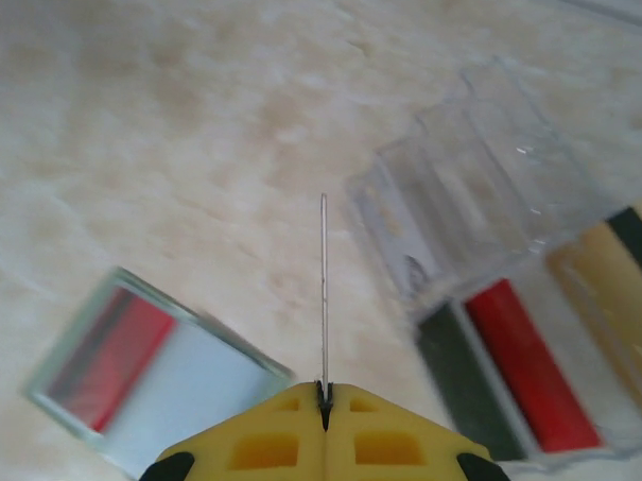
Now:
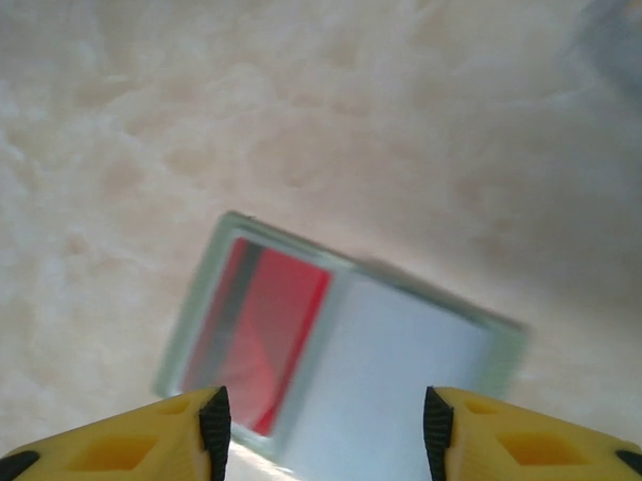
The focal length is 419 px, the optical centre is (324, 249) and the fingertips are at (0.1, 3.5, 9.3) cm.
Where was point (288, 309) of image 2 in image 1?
[139, 341]
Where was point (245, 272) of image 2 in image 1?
[118, 311]
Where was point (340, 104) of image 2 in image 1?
[210, 210]
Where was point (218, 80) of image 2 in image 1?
[136, 178]
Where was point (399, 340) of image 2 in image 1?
[207, 371]
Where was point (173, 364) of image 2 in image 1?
[41, 374]
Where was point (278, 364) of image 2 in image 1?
[122, 380]
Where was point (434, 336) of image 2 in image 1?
[230, 370]
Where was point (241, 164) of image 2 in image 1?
[137, 236]
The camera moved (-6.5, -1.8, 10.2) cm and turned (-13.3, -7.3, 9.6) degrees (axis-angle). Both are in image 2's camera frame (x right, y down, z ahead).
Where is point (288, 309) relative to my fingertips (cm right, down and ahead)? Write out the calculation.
Match in image 1: (139, 341)
Lens distortion: small
Corrected for the turn = (139, 341) rotated by (13.3, 7.3, -9.6) degrees = (213, 264)
Disparity in x = 213 - 288 = -75 px
Pixels from centre = 213 - 324 = -111 px
Depth = (focal length * move right - pixels from centre * move ahead) / disparity = (419 * (-6.5) - (-111) * 10.2) / (-75) = (-2723.5 - (-1132.2)) / (-75) = -1591.3 / (-75) = 21.2 cm
Right of the camera = (x - centre x) * depth / focal length = (288 - 324) * 21.2 / 419 = -1.8 cm
Down from the camera = (y - centre y) * depth / focal length = (309 - 249) * 21.2 / 419 = 3.0 cm
From the fingertips = (right, down, depth) - fingertips = (-1.8, 3.0, 21.2) - (0.1, 3.5, 9.3) = (-1.9, -0.5, 11.9) cm
Between the fingers? no
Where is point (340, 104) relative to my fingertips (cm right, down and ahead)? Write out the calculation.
Match in image 1: (210, 210)
Lens distortion: small
Corrected for the turn = (210, 210) rotated by (13.3, 7.3, -9.6) degrees = (249, 127)
Disparity in x = 249 - 340 = -91 px
Pixels from centre = 249 - 324 = -75 px
Depth = (focal length * move right - pixels from centre * move ahead) / disparity = (419 * (-6.5) - (-75) * 10.2) / (-91) = (-2723.5 - (-765)) / (-91) = -1958.5 / (-91) = 21.5 cm
Right of the camera = (x - centre x) * depth / focal length = (340 - 324) * 21.5 / 419 = 0.8 cm
Down from the camera = (y - centre y) * depth / focal length = (104 - 249) * 21.5 / 419 = -7.4 cm
From the fingertips = (right, down, depth) - fingertips = (0.8, -7.4, 21.5) - (0.1, 3.5, 9.3) = (0.7, -10.9, 12.2) cm
Between the fingers? no
